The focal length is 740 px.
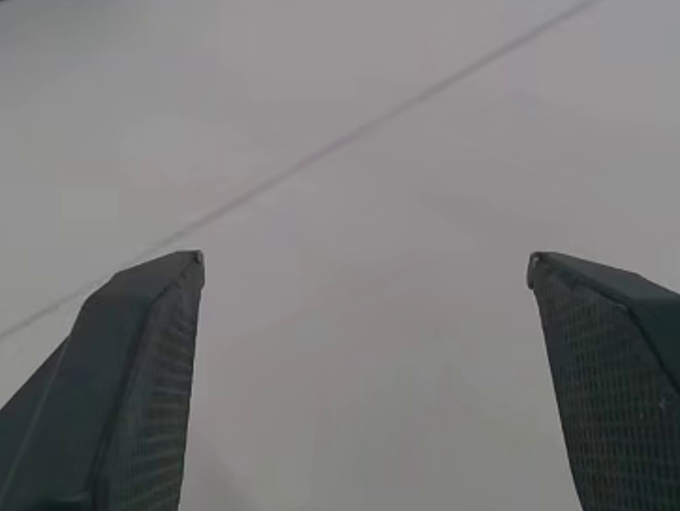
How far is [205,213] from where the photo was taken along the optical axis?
9.34 inches

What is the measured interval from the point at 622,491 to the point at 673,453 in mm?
11

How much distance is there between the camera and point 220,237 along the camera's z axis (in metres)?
0.228

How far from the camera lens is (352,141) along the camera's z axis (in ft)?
0.848

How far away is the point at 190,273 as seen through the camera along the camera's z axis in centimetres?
9.2

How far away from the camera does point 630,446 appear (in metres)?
0.077

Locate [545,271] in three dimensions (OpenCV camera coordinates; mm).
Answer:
(27, 2, 98)

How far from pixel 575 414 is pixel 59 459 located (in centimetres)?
6.0

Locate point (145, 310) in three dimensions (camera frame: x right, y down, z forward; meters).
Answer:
(-0.020, 0.006, 0.075)

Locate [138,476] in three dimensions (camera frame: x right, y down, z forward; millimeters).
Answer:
(-19, 20, 68)

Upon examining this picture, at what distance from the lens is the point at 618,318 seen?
0.079m

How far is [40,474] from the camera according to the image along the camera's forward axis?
0.196 ft

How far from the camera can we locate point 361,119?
267mm

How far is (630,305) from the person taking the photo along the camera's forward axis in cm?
7.9
